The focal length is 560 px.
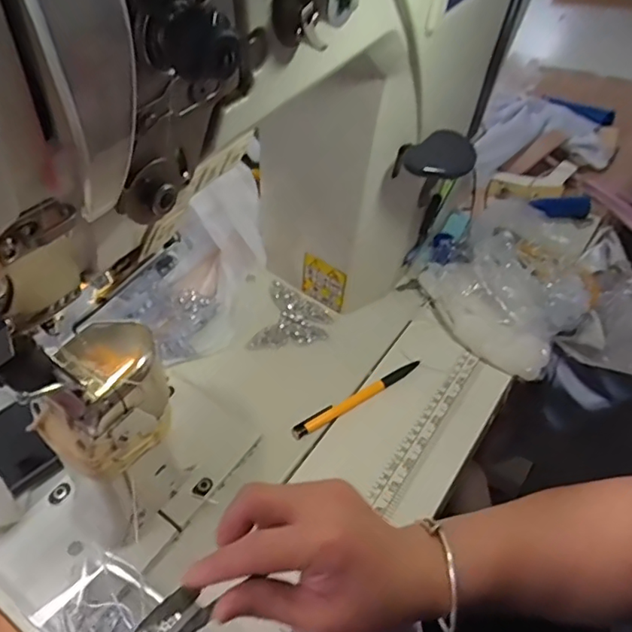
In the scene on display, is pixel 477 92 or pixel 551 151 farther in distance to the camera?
pixel 551 151

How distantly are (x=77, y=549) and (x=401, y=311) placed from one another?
1.198 feet

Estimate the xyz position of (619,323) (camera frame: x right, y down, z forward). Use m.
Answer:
(0.334, 0.009, 0.611)

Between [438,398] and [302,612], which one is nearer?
[302,612]

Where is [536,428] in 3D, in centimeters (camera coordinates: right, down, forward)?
(26.0, 13.3, 65.7)

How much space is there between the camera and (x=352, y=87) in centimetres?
38.8

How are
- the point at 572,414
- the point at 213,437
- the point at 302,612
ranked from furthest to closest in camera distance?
the point at 572,414 → the point at 213,437 → the point at 302,612

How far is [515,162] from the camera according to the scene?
2.500ft

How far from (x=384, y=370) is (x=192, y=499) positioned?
21.2 cm

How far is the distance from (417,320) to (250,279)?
0.178 meters

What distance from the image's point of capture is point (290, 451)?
48.2 cm

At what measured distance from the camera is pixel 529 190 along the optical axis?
28.33 inches

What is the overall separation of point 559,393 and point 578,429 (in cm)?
6.9

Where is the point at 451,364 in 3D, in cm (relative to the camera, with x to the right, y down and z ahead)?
(13.1, 4.7, 53.7)

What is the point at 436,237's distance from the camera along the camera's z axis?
25.09 inches

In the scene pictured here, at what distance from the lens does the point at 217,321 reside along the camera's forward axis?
0.547 meters

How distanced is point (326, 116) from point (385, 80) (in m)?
0.062

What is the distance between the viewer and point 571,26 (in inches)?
47.19

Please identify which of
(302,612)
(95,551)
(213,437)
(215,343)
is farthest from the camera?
(215,343)

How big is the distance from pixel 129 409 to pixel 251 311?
9.74 inches

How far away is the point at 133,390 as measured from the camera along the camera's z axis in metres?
0.317

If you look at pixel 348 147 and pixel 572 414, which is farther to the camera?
pixel 572 414

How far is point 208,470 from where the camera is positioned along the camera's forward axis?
460 mm
